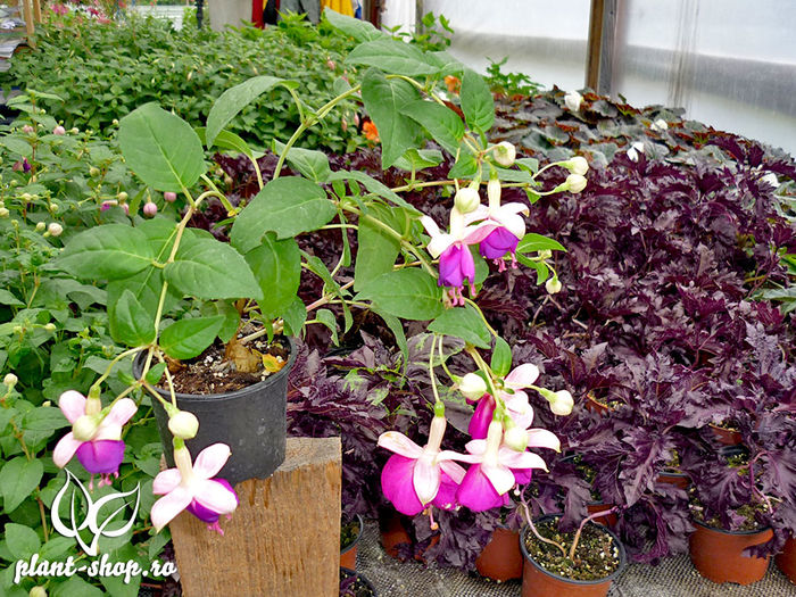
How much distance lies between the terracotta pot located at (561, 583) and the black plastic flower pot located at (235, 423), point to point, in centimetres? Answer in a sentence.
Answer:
The estimated distance from the black plastic flower pot located at (235, 423) to the terracotta pot located at (561, 583) is 52.5 centimetres.
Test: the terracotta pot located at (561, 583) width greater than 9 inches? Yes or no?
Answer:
no
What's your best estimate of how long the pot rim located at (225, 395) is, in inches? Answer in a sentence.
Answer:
The span of the pot rim located at (225, 395) along its longest direction is 4.5 inches.
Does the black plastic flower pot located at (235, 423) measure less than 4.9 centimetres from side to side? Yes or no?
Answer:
no
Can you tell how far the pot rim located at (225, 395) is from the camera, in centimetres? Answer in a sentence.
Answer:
The estimated depth of the pot rim located at (225, 395) from the camera is 78.1 centimetres.
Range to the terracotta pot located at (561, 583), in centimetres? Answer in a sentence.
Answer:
Relative to the camera, the terracotta pot located at (561, 583) sits at a depth of 117.4 centimetres.
